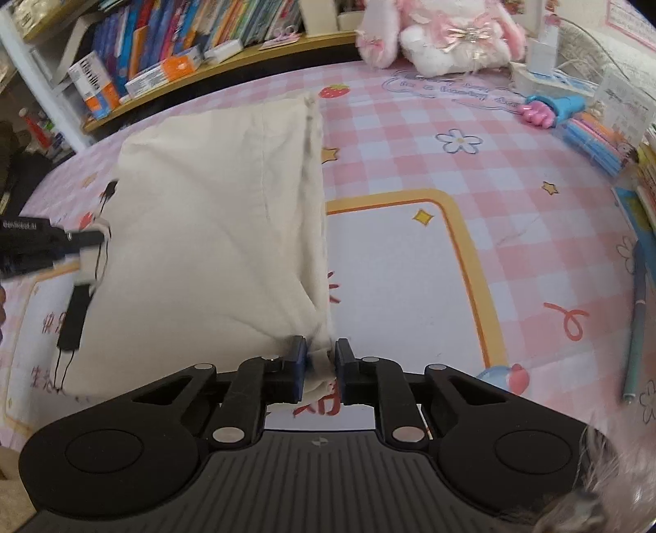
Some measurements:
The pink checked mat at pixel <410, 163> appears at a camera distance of 23.7cm.
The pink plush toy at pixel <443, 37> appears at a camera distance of 26.7cm.
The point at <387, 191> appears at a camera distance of 22.5cm.
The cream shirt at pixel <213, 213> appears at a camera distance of 20.1cm.
